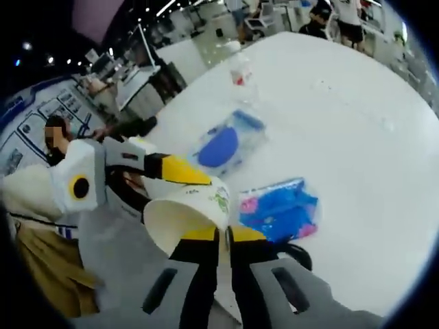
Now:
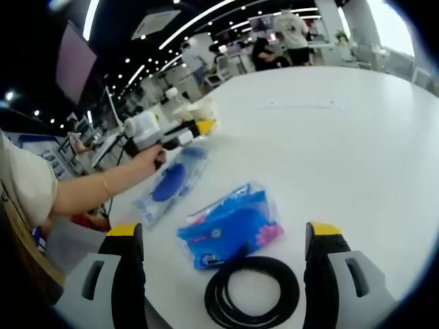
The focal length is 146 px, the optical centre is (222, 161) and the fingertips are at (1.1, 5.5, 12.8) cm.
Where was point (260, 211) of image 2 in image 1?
[307, 210]
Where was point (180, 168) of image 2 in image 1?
[233, 135]
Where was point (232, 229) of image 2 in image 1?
[283, 221]
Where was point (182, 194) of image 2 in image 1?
[235, 166]
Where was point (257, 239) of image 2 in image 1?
[299, 232]
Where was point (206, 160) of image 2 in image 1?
[260, 135]
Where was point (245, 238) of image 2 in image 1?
[291, 230]
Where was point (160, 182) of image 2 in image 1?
[208, 144]
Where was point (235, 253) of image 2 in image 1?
[281, 239]
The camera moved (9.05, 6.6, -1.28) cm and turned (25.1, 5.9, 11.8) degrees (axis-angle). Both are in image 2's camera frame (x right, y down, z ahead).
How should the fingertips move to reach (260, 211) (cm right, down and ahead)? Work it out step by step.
Match in image 1: (307, 210)
Lens distortion: too large to triangulate
Depth ≈ 17.1 cm
Right of the camera ≈ 4.8 cm
Down from the camera ≈ 6.3 cm
Offset = (right, down, depth) − fingertips = (4.8, 6.3, 17.1) − (1.1, 5.5, 12.8) = (3.7, 0.8, 4.3) cm
Between the fingers? no
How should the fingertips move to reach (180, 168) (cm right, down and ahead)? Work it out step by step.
Match in image 1: (233, 135)
Lens distortion: small
Without the rotation = (233, 135) rotated by (-25.1, -5.9, -11.8) degrees = (219, 200)
Disparity in x = 219 − 180 = 39 px
Pixels from centre = 219 − 222 = -3 px
Depth = (focal length × move right − pixels from centre × move ahead) / disparity = (146 × 9.05 − (-3) × (-1.28)) / 39 = (1321.3 − 3.84) / 39 = 1317.46 / 39 = 33.8 cm
Right of the camera ≈ -9.9 cm
Down from the camera ≈ 1.7 cm
Offset = (right, down, depth) − fingertips = (-9.9, 1.7, 33.8) − (1.1, 5.5, 12.8) = (-11.0, -3.8, 21.0) cm
Between the fingers? no
